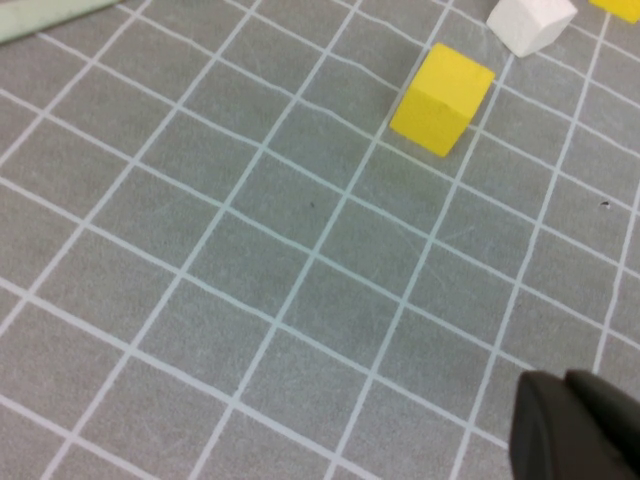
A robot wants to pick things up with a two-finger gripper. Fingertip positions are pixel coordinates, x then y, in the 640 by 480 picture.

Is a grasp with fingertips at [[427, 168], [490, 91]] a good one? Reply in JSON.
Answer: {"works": true}

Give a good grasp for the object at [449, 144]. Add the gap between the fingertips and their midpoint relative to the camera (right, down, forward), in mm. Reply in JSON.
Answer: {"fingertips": [[388, 85], [479, 138]], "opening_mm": 58, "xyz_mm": [64, -78, 334]}

